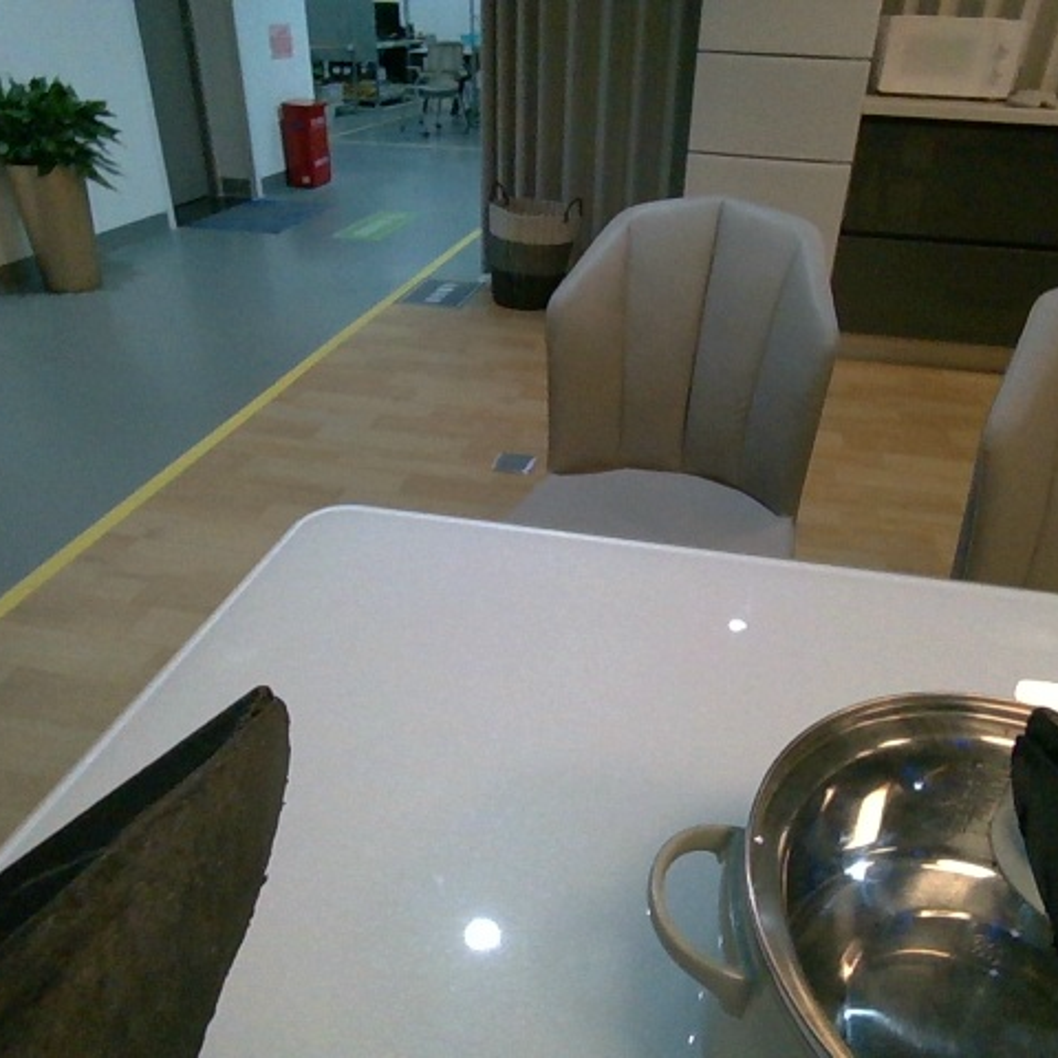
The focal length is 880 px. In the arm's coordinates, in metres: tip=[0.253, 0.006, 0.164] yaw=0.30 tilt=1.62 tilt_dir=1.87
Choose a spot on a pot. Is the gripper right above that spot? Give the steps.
Pot: at (880, 937)
Going straight down, the gripper lands: below the image
Gap right in the image ≈ 0.146 m
Gap up in the image ≈ 0.199 m
Image right, in the arm's axes = (cos(yaw), sin(yaw)) = (cos(0.30), sin(0.30)) = (0.955, 0.296)
Image up, in the arm's axes = (-sin(yaw), cos(yaw)) = (-0.296, 0.955)
Move = gap right · image right + gap up · image up = 0.146 · (0.955, 0.296) + 0.199 · (-0.296, 0.955) = (0.081, 0.233) m
New position = tip + move = (0.253, 0.006) + (0.081, 0.233) = (0.334, 0.239) m
Length of the move = √(0.081² + 0.233²) = 0.247 m
Lined up (within 0.02 m)? 0.247 ≥ 0.02, so no
